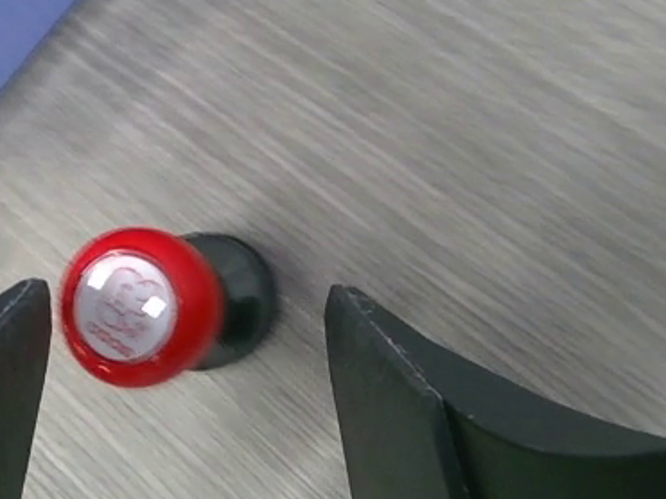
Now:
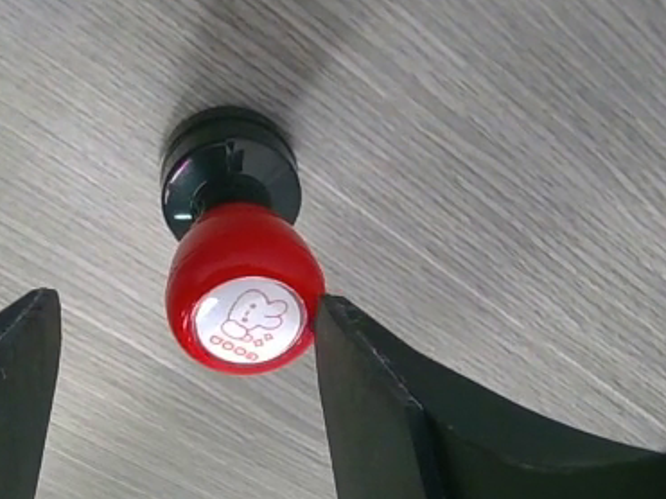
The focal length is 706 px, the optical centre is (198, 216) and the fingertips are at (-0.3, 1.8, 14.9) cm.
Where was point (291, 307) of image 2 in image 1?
[162, 290]
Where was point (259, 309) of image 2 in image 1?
[130, 290]
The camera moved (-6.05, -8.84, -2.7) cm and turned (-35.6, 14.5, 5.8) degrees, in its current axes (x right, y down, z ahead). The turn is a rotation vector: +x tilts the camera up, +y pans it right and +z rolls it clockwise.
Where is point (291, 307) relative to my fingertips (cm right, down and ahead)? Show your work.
Match in image 1: (162, 290)
Lens distortion: small
Corrected for the turn = (162, 290) rotated by (35.6, -14.5, -5.8) degrees = (-66, -181)
Shift in y = -181 − 307 = -488 px
Pixels from centre = -181 − 216 = -397 px
Depth = (focal length × move down − pixels from centre × move ahead) ÷ shift = (706 × (-8.84) − (-397) × (-2.7)) ÷ (-488) = (-6241.04 − 1071.9) ÷ (-488) = -7312.94 ÷ (-488) = 15.0 cm
Right of the camera = (x − centre x) × depth ÷ focal length = (291 − 198) × 15.0 ÷ 706 = 2.0 cm
Down from the camera = (y − centre y) × depth ÷ focal length = (307 − 216) × 15.0 ÷ 706 = 1.9 cm
From the fingertips = (right, down, depth) − fingertips = (2.0, 1.9, 15.0) − (-0.3, 1.8, 14.9) = (2.3, 0.1, 0.1) cm
Is that point where the fingertips would close? maybe
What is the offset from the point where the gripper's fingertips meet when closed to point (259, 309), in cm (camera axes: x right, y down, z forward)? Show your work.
Match in image 1: (130, 290)
Lens distortion: small
Corrected for the turn = (130, 290) rotated by (35.6, -14.5, -5.8) degrees = (-106, -179)
Shift in y = -179 − 309 = -488 px
Pixels from centre = -179 − 216 = -395 px
Depth = (focal length × move down − pixels from centre × move ahead) ÷ shift = (706 × (-8.84) − (-395) × (-2.7)) ÷ (-488) = (-6241.04 − 1066.5) ÷ (-488) = -7307.54 ÷ (-488) = 15.0 cm
Right of the camera = (x − centre x) × depth ÷ focal length = (259 − 198) × 15.0 ÷ 706 = 1.3 cm
Down from the camera = (y − centre y) × depth ÷ focal length = (309 − 216) × 15.0 ÷ 706 = 2.0 cm
From the fingertips = (right, down, depth) − fingertips = (1.3, 2.0, 15.0) − (-0.3, 1.8, 14.9) = (1.6, 0.2, 0.1) cm
Is that point where the fingertips would close? yes
